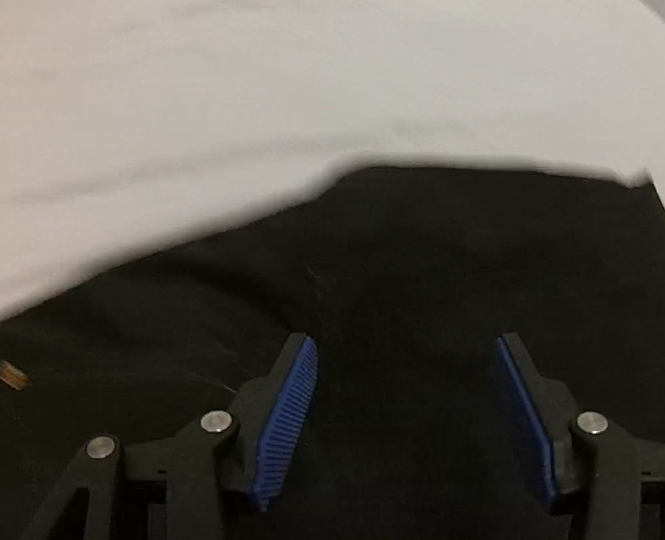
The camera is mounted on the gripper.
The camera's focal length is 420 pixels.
<question>How much distance separates the camera from the surface at x=193, y=174 (cm)? Round it.</question>
<answer>about 21 cm</answer>
<question>Can you tell me whether the surface at x=547, y=30 or the point near x=333, y=306 is closer to the camera?</question>
<answer>the point near x=333, y=306</answer>
<question>How far from the camera would you say the point near x=265, y=34 is (cm)? Round it.</question>
<answer>about 27 cm</answer>
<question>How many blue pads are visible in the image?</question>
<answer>There are two blue pads visible.</answer>
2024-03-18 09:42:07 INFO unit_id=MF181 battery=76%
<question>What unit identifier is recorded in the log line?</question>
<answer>The recorded unit identifier is MF181.</answer>
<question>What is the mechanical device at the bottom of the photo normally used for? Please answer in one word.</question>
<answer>Grasping</answer>
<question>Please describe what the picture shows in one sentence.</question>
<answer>The picture shows an open black gripper with blue pads in front of a piece of black fabric lying on a pale surface.</answer>
<question>The surface at x=309, y=237 or the surface at x=116, y=75: which one is nearer the camera?</question>
<answer>the surface at x=309, y=237</answer>
